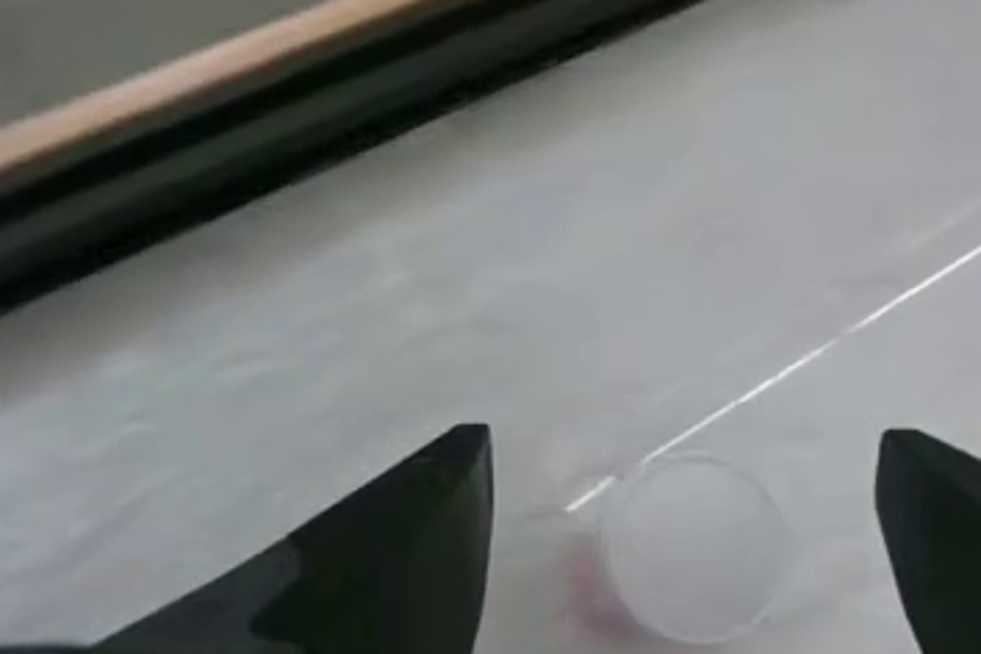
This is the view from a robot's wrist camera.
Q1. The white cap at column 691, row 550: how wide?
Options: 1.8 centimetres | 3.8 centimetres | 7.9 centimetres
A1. 3.8 centimetres

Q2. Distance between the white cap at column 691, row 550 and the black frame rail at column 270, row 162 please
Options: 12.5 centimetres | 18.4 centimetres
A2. 12.5 centimetres

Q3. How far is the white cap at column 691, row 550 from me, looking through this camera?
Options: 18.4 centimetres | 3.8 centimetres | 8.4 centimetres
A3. 18.4 centimetres

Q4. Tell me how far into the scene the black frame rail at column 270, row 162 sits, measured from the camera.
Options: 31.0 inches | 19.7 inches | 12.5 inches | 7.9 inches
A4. 7.9 inches

